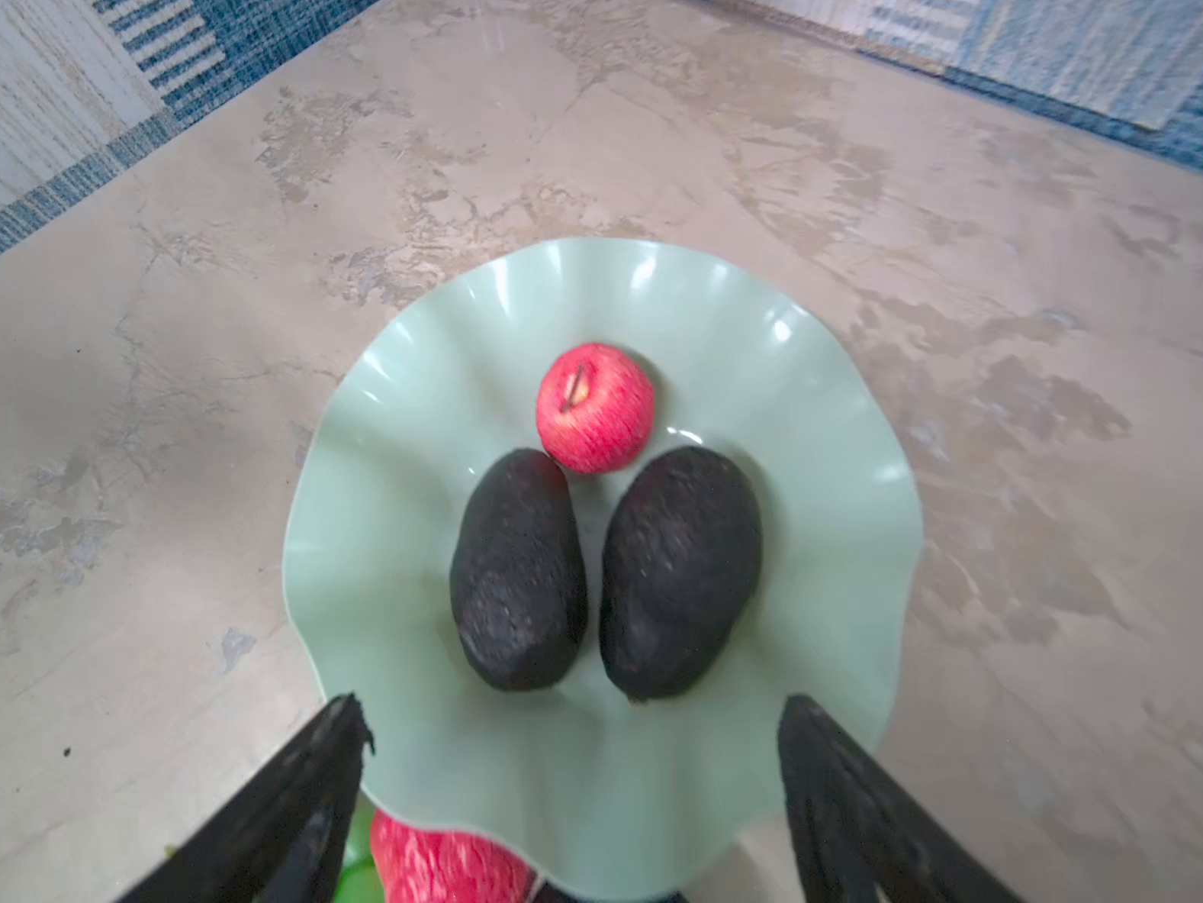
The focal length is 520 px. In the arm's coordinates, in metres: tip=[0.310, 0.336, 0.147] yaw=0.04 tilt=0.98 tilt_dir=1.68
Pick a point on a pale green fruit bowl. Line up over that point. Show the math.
Pale green fruit bowl: pixel (616, 790)
Spot straight below the gripper: (596, 737)
Offset right in the picture: about 0.006 m
Offset up in the picture: about -0.014 m
Picture right, in the arm's axes = (cos(yaw), sin(yaw)) = (cos(0.04), sin(0.04)) = (0.999, 0.040)
Picture up, in the arm's axes = (-sin(yaw), cos(yaw)) = (-0.040, 0.999)
Move = offset right * picture right + offset up * picture up = 0.006 * (0.999, 0.040) + (-0.014) * (-0.040, 0.999) = (0.007, -0.014) m
Goal = tip + move = (0.310, 0.336) + (0.007, -0.014) = (0.317, 0.322) m
Distance to move = sqrt(0.007^2 + (-0.014)^2) = 0.016 m
Lined up to begin with (within 0.02 m)? 0.016 < 0.02, so yes
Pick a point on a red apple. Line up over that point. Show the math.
Red apple: pixel (596, 395)
Spot straight below the gripper: (596, 737)
Offset right in the picture: about 0.005 m
Offset up in the picture: about 0.120 m
Picture right, in the arm's axes = (cos(yaw), sin(yaw)) = (cos(0.04), sin(0.04)) = (0.999, 0.040)
Picture up, in the arm's axes = (-sin(yaw), cos(yaw)) = (-0.040, 0.999)
Move = offset right * picture right + offset up * picture up = 0.005 * (0.999, 0.040) + 0.120 * (-0.040, 0.999) = (0.000, 0.120) m
Goal = tip + move = (0.310, 0.336) + (0.000, 0.120) = (0.310, 0.456) m
Distance to move = sqrt(0.000^2 + 0.120^2) = 0.120 m
Lined up to begin with (within 0.02 m)? 0.120 >= 0.02, so no
